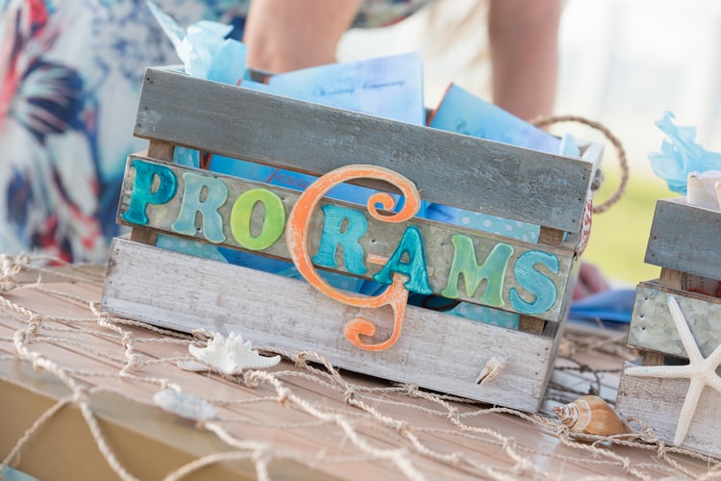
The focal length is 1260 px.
So how far away from us is the conch shell in this picture? (Unit: inches) Roughly is fine.
Answer:
32
Can you tell how far the seashell at (228, 356) is from the camera? (Unit: inches) Roughly is fine.
Answer:
31
Which has the larger depth value, the light blue card at (488, 122) or the weathered wood slat at (365, 141)?
Answer:
light blue card
Please determine whether the spot at pixel (6, 195) is closer to the camera than the wooden crate at (310, 307). Answer yes or no.
Answer:
no
What's the as-the-crow-flies distance from the seashell at (228, 356) to the conch shell at (591, 417)? (Unit: inches) Roughly is fine.
Answer:
9
Seen from the camera, which is farther off, the spot at pixel (189, 112) or the spot at pixel (25, 139)?
Answer:
spot at pixel (25, 139)
Find the depth of the spot at pixel (451, 238). (Unit: inches) Roughly is fine.
Answer:
33
distance camera the gray wood plank at (371, 240)
(Unit: inches) Roughly is fine.
Answer:
33
